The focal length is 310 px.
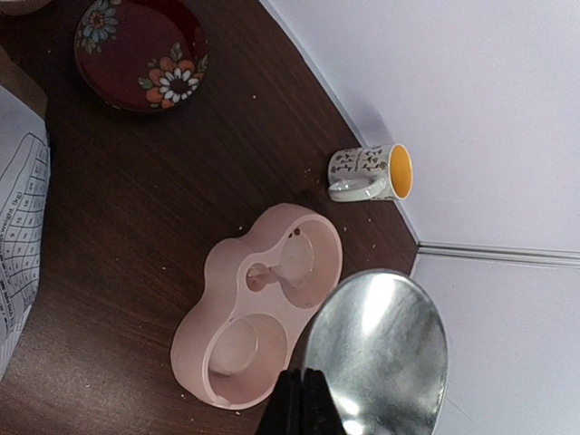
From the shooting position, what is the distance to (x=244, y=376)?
385 mm

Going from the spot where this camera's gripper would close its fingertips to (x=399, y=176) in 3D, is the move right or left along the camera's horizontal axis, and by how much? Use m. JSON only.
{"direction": "right", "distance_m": 0.165}

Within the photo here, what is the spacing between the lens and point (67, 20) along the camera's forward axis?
20.4cm

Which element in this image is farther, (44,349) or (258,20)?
(258,20)

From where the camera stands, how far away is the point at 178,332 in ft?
1.056

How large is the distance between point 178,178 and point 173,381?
24.3cm

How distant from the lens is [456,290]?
2.407 ft

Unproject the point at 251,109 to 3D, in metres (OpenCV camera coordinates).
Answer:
(-0.063, -0.158, 0.389)

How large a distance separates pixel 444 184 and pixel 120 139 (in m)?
0.606

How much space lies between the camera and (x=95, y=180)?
0.835ft

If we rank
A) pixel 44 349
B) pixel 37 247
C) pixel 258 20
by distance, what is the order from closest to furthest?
1. pixel 37 247
2. pixel 44 349
3. pixel 258 20

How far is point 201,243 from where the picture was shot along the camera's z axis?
34.8 centimetres

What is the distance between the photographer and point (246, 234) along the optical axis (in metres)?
0.393

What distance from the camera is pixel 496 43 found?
0.312 meters

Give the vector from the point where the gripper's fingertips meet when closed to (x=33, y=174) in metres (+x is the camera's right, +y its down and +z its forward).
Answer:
(-0.146, -0.082, 0.029)

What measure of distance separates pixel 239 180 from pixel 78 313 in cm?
24.9

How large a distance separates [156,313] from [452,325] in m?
0.688

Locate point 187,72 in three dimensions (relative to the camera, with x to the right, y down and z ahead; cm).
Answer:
(-12.8, -17.7, 30.6)

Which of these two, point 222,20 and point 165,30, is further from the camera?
point 222,20

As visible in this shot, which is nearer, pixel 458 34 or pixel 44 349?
pixel 44 349

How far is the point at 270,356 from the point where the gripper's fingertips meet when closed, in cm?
32.5

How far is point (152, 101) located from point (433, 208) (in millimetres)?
645

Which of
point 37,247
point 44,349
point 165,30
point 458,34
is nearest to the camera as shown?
point 37,247

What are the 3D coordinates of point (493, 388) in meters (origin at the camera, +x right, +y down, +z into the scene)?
(0.447, 0.370, 0.533)

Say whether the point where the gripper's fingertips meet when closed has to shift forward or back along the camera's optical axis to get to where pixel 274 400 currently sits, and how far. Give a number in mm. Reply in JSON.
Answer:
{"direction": "back", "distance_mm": 20}

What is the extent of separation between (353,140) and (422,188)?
0.218m

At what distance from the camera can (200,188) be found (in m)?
0.343
